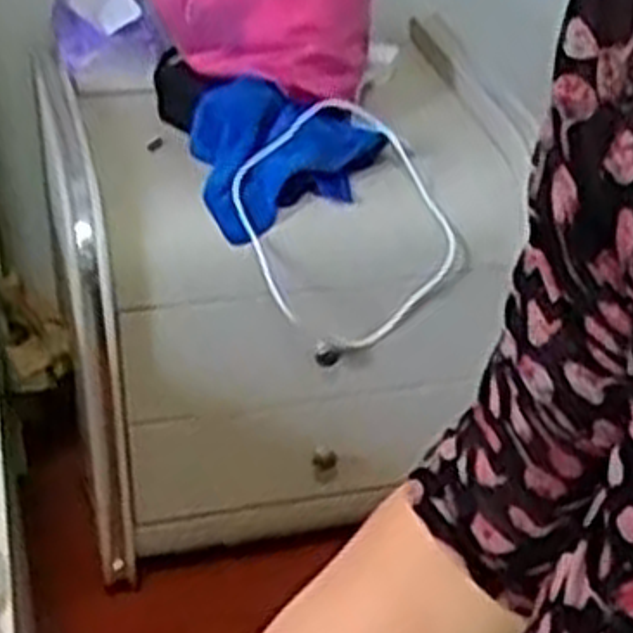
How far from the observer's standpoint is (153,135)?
1312mm

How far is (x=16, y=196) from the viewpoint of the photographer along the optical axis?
1.38m

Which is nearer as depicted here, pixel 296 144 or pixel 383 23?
pixel 296 144

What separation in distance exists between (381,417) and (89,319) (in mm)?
308

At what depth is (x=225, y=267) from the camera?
1226mm

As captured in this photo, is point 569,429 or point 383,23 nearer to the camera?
point 569,429

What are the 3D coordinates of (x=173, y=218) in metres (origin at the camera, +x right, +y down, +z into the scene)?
(-0.133, -0.091, 1.239)

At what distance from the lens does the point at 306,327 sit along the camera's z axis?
4.111 ft

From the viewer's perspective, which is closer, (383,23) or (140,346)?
(140,346)

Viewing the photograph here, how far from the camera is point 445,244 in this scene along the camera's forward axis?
125.9 centimetres

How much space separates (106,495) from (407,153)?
0.45 m

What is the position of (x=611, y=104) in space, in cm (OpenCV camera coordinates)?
(7.1, -5.1, 32.0)

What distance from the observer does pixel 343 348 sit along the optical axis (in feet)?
4.17

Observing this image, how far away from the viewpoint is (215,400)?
4.118 ft

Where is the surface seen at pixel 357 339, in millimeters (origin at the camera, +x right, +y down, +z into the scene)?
(39, 23, 1271)

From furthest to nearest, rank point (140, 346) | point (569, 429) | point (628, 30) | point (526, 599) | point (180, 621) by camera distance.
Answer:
point (180, 621)
point (140, 346)
point (526, 599)
point (569, 429)
point (628, 30)

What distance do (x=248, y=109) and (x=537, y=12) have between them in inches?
20.73

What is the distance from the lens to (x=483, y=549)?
44.8 cm

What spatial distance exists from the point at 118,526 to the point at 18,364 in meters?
0.21

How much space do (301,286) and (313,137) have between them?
14.3 cm

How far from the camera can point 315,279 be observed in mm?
1245

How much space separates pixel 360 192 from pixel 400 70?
0.26 m

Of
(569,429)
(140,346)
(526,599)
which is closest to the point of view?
(569,429)
